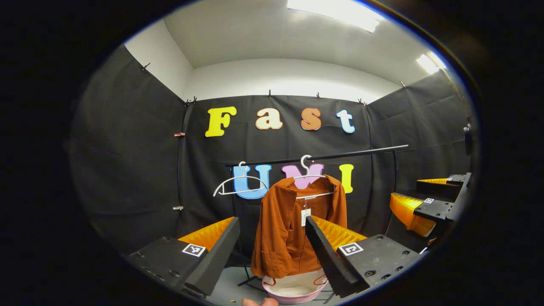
<question>the camera and point (204, 176) less than 2 m apart? Reply YES or NO.</question>
<answer>YES.</answer>
<question>I'd like the distance from the camera to point (321, 146). Report lengths in meters. Round it.</question>
<answer>1.11</answer>
<question>Work out how far point (233, 143) is from the camera's viewpoint. Report lengths in meters. Round it.</question>
<answer>1.08</answer>
<question>Roughly how far is point (338, 140) from point (321, 146) in the actual scene (meters)? Round it.</question>
<answer>0.19</answer>
<question>Checking: how far is point (245, 246) from my camera right now (meters)? Round it.</question>
<answer>0.98</answer>
